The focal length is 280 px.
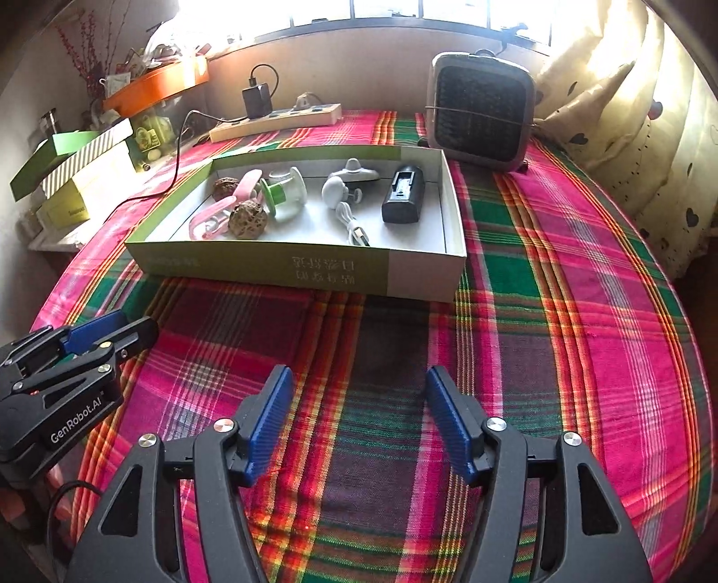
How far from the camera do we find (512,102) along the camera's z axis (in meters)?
0.188

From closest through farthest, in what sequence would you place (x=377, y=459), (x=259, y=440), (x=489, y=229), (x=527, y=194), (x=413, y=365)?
1. (x=259, y=440)
2. (x=377, y=459)
3. (x=413, y=365)
4. (x=489, y=229)
5. (x=527, y=194)

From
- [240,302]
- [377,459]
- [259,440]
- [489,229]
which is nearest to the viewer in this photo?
[259,440]

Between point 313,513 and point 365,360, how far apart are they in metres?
0.076

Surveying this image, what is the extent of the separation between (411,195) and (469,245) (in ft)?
0.179

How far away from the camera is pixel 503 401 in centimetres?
11.3

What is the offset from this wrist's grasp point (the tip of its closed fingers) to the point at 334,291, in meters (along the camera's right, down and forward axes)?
(-0.014, -0.042, 0.032)

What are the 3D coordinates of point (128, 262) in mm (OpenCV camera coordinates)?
(-226, -39, 203)

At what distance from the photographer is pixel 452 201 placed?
6.42 inches

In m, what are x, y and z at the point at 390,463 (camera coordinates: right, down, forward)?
(0.014, 0.068, 0.101)

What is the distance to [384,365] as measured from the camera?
131 mm

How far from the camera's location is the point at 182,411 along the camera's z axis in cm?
11.6

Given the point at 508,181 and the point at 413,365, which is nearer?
the point at 413,365

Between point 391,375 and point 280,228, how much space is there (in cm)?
13.9

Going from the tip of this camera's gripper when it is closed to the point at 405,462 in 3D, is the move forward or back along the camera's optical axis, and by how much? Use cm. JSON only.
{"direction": "back", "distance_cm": 2.8}

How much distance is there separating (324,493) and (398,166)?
0.247 metres

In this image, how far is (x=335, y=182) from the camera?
0.197 m

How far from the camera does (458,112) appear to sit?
22.3 cm

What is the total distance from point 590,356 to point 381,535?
0.487 feet

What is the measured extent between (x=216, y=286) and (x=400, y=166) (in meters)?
0.184

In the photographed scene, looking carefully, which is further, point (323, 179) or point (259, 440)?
point (323, 179)

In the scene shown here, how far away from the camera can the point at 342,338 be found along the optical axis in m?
0.141

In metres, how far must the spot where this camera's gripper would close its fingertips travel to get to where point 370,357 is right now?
0.011

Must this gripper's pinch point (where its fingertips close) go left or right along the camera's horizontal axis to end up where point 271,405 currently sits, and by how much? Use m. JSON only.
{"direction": "left", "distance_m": 0.031}

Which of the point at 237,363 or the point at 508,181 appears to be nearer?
the point at 237,363

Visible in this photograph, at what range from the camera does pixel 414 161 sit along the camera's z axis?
8.72 inches

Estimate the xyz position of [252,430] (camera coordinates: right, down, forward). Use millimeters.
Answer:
(-31, 39, 72)
